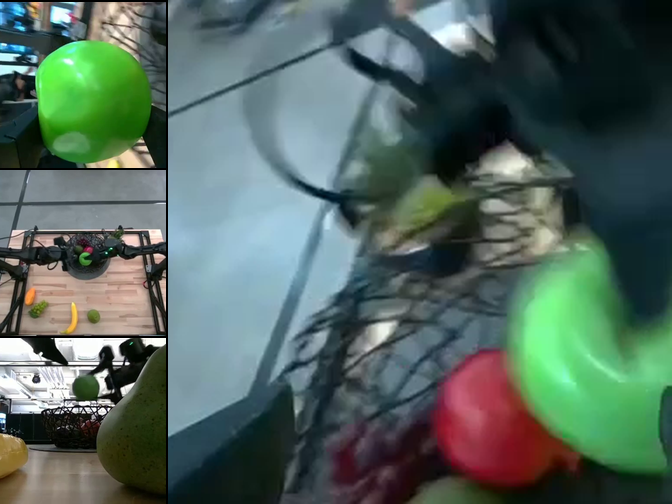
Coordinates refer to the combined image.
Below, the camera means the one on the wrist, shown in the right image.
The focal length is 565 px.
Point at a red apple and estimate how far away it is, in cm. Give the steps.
Pixel: (492, 421)
Opposite edges: (451, 372), (528, 482)
Size in pixels = √((528 − 451)² + (482 − 372)²) = 134 px
Actual size ≈ 7.5 cm
Depth = focal length × actual size / size in pixels = 565 × 7.5 / 134 = 31.6 cm
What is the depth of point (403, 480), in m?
0.341
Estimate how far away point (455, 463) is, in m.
0.332
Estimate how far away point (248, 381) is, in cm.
193.4
